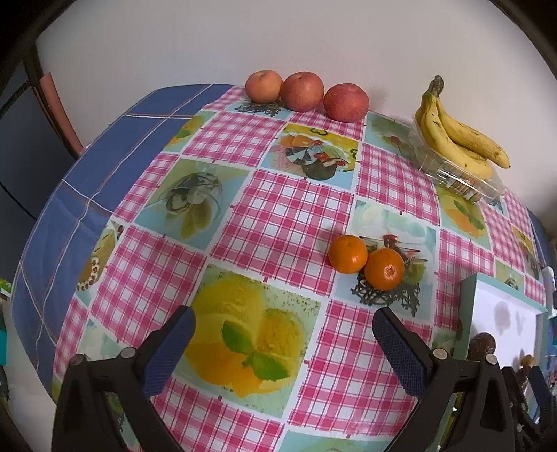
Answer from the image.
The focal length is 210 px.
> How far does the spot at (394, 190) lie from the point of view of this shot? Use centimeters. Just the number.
23.9
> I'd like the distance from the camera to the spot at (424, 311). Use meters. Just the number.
0.180
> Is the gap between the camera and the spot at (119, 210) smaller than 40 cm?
yes
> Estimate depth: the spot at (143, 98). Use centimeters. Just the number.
39.0
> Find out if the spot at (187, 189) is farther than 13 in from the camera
no
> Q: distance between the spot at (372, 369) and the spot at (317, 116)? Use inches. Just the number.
14.8
